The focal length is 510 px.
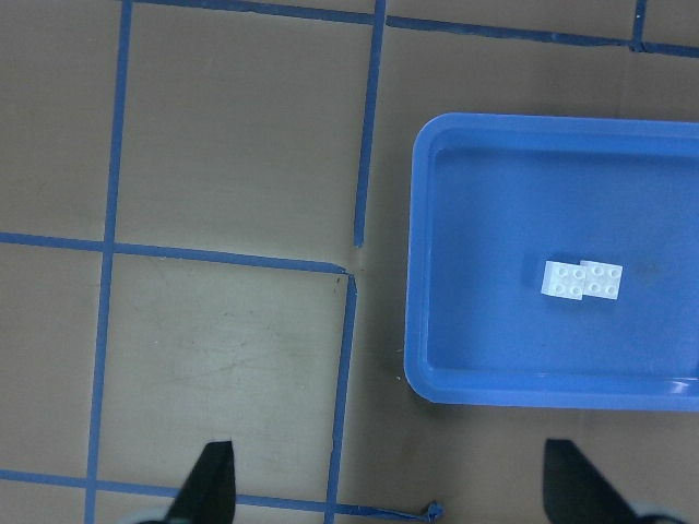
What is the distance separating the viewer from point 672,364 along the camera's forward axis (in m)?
0.495

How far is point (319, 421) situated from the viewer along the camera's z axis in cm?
50.3

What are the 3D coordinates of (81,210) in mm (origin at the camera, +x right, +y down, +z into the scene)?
(-267, -50, 494)

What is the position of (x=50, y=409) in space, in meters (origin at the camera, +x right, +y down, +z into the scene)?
(-0.304, 0.149, 0.505)

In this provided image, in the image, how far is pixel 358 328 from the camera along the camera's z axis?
49.8 centimetres

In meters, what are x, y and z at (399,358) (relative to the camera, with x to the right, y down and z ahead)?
(0.044, 0.096, 0.499)

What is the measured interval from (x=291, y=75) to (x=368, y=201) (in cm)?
14.2

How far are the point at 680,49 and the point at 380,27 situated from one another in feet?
0.946

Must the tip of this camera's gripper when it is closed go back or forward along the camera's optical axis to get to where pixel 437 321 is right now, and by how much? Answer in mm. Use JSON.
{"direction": "forward", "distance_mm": 335}

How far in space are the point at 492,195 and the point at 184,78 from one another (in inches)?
12.53

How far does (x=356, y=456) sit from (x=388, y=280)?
18.0 cm

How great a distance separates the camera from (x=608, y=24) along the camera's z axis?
1.575ft

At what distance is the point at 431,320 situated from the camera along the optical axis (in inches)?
19.50

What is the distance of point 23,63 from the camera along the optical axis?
487mm

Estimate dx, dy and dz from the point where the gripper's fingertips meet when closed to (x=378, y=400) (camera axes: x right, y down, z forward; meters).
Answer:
(0.012, 0.079, 0.341)

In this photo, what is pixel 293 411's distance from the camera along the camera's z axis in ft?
1.650

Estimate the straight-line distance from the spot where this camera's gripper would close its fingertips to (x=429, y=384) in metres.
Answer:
0.321

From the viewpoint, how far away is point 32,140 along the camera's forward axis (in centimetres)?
49.1

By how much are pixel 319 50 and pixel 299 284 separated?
22.6 cm

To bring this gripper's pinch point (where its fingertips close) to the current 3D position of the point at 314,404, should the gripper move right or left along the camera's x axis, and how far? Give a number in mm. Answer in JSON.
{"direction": "left", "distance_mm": 52}

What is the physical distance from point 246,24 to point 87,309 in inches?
12.54

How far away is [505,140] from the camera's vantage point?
18.71 inches
